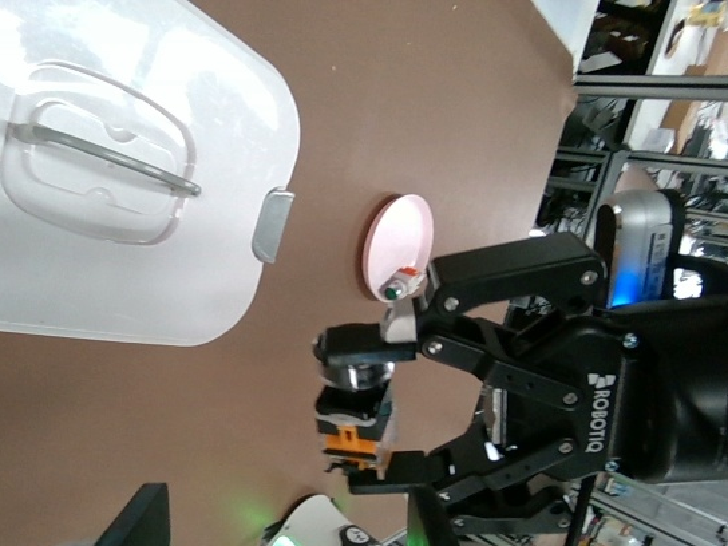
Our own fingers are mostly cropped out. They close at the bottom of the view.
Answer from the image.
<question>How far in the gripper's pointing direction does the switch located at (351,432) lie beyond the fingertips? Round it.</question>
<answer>About 0.15 m along the axis.</answer>
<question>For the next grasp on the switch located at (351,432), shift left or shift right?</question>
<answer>I'm going with right.</answer>
